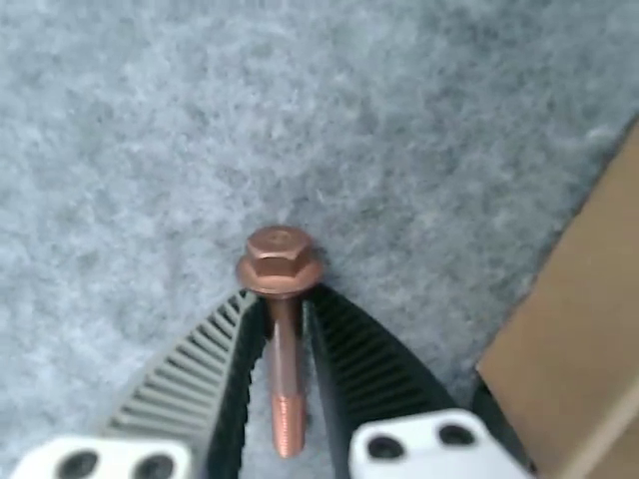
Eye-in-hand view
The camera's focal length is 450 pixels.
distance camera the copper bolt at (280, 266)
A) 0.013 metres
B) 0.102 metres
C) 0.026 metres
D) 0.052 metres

B)

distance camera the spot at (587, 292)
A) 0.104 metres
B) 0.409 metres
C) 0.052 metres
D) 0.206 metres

A)

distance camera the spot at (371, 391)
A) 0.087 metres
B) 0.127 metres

A)

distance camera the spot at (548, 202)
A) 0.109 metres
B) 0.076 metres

A)

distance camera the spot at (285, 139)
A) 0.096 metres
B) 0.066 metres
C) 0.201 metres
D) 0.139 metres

A)

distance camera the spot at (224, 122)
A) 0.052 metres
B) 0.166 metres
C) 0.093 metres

C)

